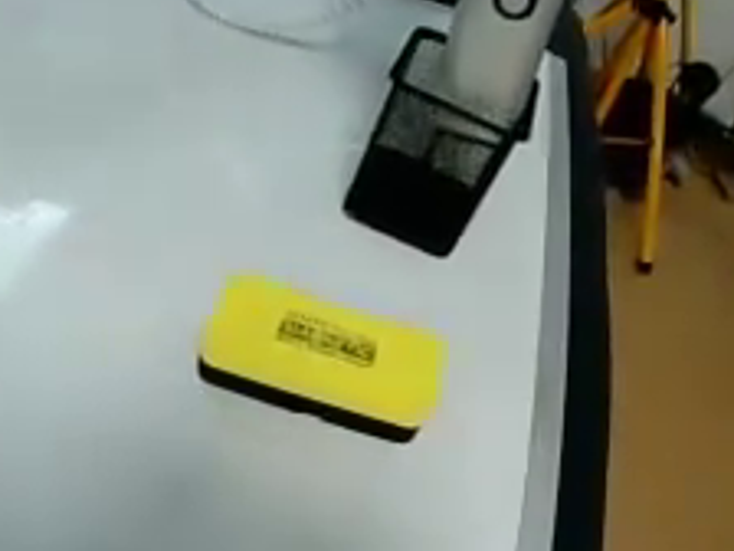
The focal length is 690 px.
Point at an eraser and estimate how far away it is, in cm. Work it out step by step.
Pixel: (319, 355)
Opposite edges: (209, 319), (436, 393)
Apparent span = √((436 - 209)² + (393 - 319)²) = 239 px
Physical span ≈ 10.8 cm
Depth = focal length × physical span / apparent span = 690 × 10.8 / 239 = 31.2 cm
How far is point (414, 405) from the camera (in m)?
0.304
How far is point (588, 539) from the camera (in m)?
0.303
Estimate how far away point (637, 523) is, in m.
1.210
